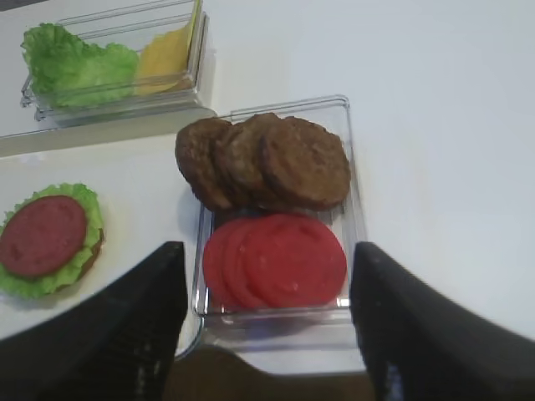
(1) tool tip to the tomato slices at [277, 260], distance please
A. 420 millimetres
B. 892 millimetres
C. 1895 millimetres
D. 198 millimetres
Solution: D
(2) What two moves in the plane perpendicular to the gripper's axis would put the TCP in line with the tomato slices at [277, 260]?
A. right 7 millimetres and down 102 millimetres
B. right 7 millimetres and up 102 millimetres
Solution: A
